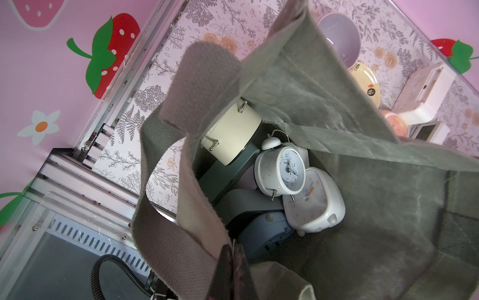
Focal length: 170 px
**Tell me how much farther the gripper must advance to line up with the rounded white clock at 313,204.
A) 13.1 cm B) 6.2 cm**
A

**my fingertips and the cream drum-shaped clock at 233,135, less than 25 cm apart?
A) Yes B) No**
A

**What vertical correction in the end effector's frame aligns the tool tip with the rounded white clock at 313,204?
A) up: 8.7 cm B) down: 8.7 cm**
B

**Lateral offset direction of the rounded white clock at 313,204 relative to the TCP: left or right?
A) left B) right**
B

